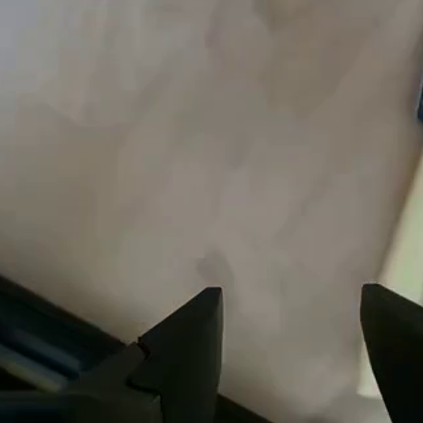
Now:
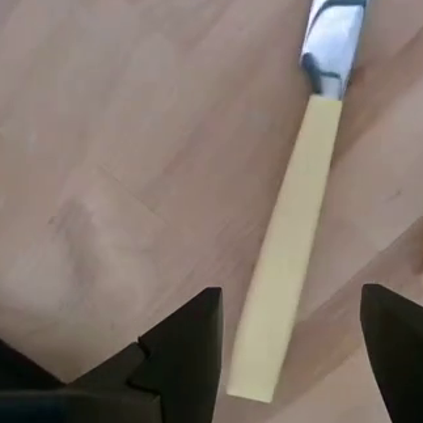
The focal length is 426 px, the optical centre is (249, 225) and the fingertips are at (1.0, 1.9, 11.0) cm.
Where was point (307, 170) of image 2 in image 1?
out of view
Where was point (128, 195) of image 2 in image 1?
[261, 242]
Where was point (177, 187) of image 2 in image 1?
[302, 232]
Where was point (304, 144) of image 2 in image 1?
[422, 182]
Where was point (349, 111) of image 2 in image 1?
out of view
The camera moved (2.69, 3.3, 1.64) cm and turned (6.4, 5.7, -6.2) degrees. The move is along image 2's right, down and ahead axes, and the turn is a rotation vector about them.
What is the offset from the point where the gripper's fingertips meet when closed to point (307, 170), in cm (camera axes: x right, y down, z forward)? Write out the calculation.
Same point in image 1: out of view, so can't triangulate
Estimated depth ≈ 13.5 cm
Right of the camera = (x - centre x) × depth / focal length = (307 - 249) × 13.5 / 426 = 1.8 cm
Down from the camera = (y - centre y) × depth / focal length = (170 - 225) × 13.5 / 426 = -1.7 cm
From the fingertips = (right, down, depth) - fingertips = (1.8, -1.7, 13.5) - (1.0, 1.9, 11.0) = (0.8, -3.6, 2.5) cm
Is that point where the fingertips would close? no
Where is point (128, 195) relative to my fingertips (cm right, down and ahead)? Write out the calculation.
Same point in image 1: (261, 242)
Lens distortion: small
Corrected for the turn = (261, 242) rotated by (-6.4, -5.7, 6.2) degrees = (214, 289)
Disparity in y = 289 - 195 = 94 px
Pixels from centre = 289 - 225 = 64 px
Depth = (focal length × move down - pixels from centre × move ahead) / disparity = (426 × 3.3 - 64 × 1.64) / 94 = (1405.8 - 104.96) / 94 = 1300.84 / 94 = 13.8 cm
Right of the camera = (x - centre x) × depth / focal length = (128 - 249) × 13.8 / 426 = -3.9 cm
Down from the camera = (y - centre y) × depth / focal length = (195 - 225) × 13.8 / 426 = -1.0 cm
From the fingertips = (right, down, depth) - fingertips = (-3.9, -1.0, 13.8) - (1.0, 1.9, 11.0) = (-4.9, -2.9, 2.8) cm
Is that point where the fingertips would close? no
